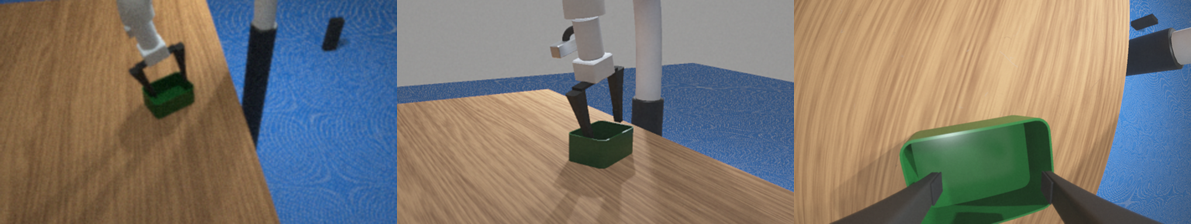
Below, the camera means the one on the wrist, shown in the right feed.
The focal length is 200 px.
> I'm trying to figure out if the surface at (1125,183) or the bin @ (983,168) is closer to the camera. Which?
bin @ (983,168)
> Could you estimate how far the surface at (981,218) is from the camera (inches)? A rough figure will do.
6
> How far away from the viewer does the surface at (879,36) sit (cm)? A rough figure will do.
17
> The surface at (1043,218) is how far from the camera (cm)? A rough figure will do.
22
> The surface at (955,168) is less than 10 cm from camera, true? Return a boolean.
false
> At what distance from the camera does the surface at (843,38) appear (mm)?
157
